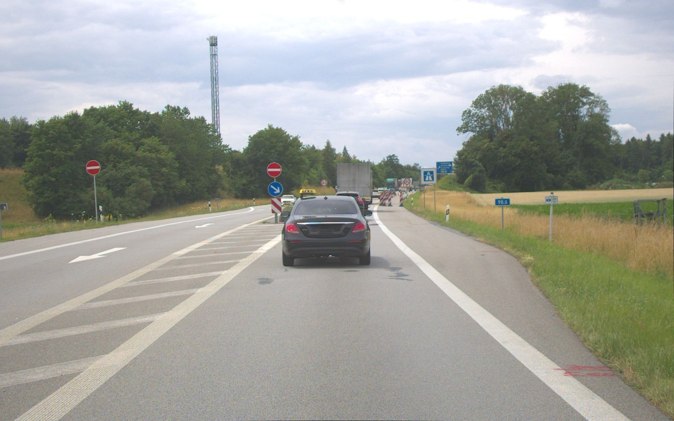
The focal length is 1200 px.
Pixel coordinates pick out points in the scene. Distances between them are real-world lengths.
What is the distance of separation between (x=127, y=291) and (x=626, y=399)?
1091 centimetres

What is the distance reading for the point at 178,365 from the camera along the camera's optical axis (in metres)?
10.5

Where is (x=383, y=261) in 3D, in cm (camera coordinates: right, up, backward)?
(105, -118, -2577)

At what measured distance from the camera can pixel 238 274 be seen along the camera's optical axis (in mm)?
21833

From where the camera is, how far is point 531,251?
27.6 metres

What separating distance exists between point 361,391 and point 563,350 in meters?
3.19

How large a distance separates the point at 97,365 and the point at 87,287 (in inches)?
349

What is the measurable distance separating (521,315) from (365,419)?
7134 mm

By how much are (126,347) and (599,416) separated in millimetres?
5195

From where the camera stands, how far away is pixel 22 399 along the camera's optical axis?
28.8 ft

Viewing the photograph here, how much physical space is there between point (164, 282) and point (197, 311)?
4872mm

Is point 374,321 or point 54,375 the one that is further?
point 374,321

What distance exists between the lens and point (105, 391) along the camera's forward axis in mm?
9096

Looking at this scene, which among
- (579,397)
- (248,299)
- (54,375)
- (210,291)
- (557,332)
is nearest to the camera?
(579,397)

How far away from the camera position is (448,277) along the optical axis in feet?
68.9

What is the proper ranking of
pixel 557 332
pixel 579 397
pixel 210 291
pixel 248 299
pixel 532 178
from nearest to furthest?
pixel 579 397 < pixel 557 332 < pixel 248 299 < pixel 210 291 < pixel 532 178

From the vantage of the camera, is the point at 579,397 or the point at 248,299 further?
the point at 248,299

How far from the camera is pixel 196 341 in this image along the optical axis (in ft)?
39.7

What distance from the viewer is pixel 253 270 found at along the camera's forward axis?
22.9 metres

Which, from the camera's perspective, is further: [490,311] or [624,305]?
[490,311]

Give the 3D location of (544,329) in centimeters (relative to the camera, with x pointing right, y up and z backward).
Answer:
(234, -136, -1336)

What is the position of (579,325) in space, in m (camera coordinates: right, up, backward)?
(2.75, -1.34, -13.52)

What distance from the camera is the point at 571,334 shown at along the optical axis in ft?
42.1
